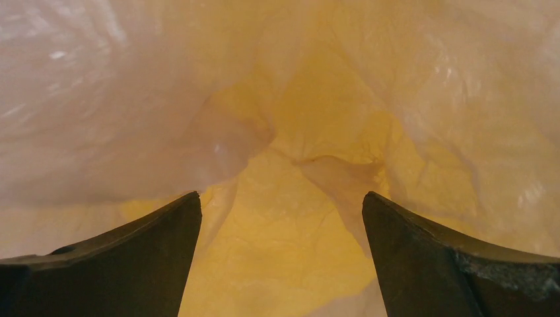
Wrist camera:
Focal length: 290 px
Is the camera more than 0.05 meters away from the spot at pixel column 454, row 243? -> Yes
Is the camera more than 0.05 meters away from the spot at pixel column 467, row 246? -> Yes
Is the camera more than 0.32 meters away from the spot at pixel column 370, row 210? -> No
Is the camera more than 0.06 meters away from the spot at pixel column 158, row 212? -> Yes
Is the camera more than 0.1 meters away from the spot at pixel column 103, row 253? -> No
Is the camera more than 0.05 meters away from the spot at pixel column 385, row 246? -> Yes
